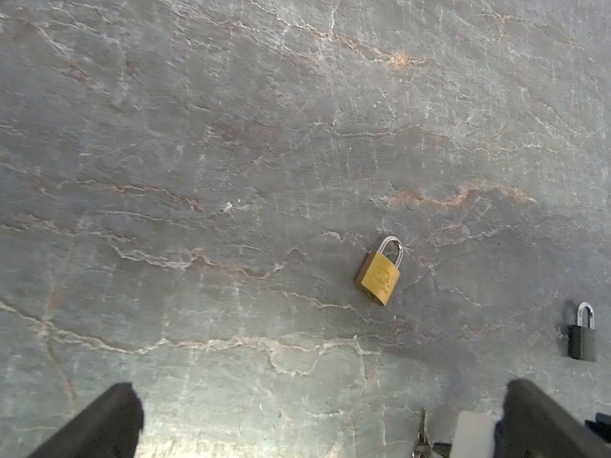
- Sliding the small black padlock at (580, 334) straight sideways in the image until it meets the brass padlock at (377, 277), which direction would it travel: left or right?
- left
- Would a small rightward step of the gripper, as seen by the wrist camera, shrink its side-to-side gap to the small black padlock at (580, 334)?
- yes
